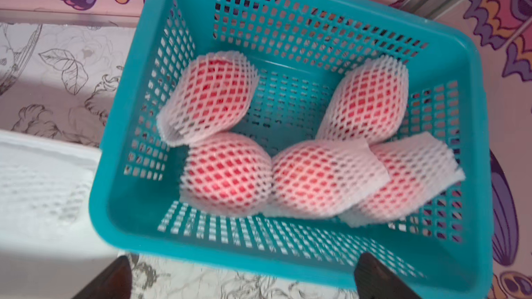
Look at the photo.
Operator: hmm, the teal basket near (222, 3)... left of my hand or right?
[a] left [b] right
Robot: a
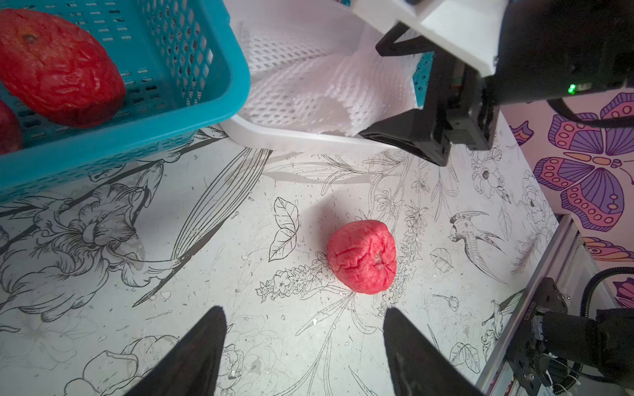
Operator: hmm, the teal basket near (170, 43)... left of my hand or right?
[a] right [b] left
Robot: b
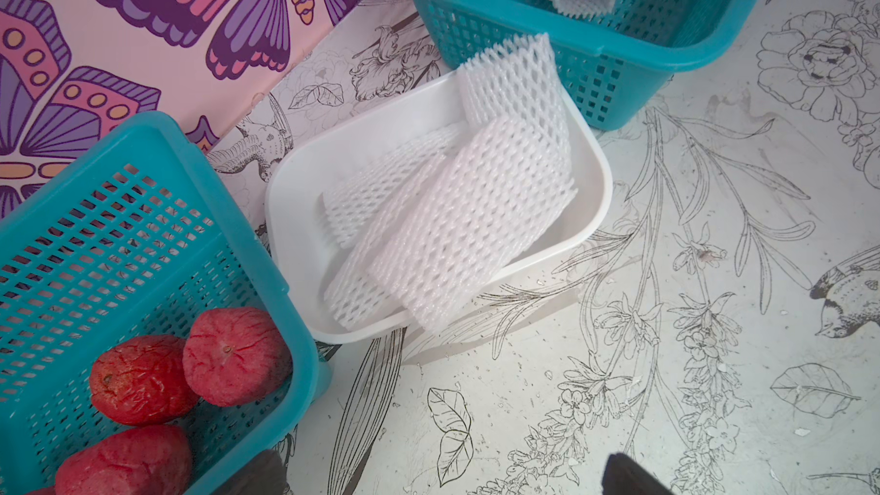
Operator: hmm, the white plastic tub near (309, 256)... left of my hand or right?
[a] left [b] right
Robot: a
